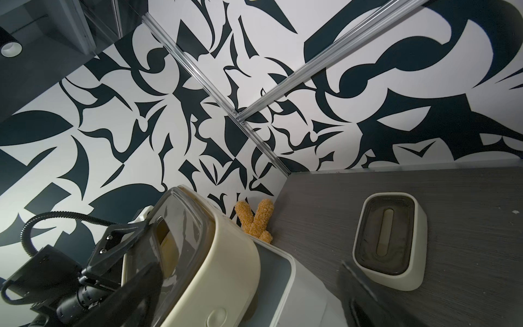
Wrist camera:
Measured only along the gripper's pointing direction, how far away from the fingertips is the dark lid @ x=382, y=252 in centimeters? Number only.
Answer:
22.4
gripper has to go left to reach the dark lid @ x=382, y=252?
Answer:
no
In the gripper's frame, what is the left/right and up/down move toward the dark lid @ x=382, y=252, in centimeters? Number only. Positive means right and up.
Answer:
(29.0, -25.8)
